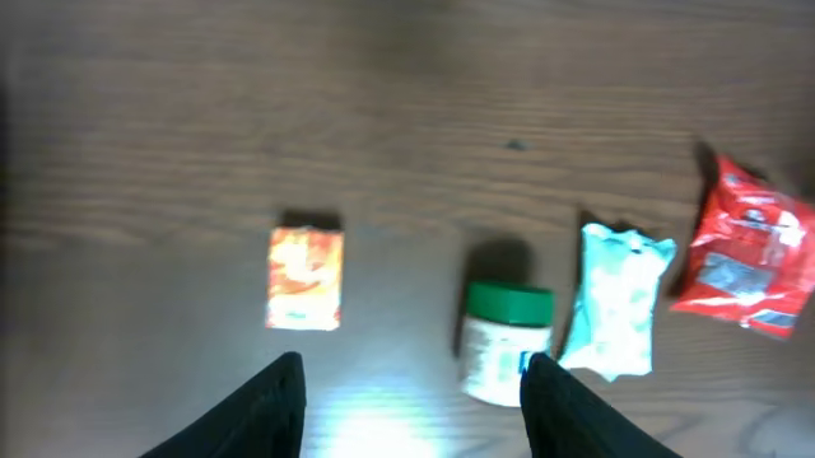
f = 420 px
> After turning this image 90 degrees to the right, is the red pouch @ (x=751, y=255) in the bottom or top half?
Bottom
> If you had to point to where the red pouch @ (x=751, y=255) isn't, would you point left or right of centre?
Left
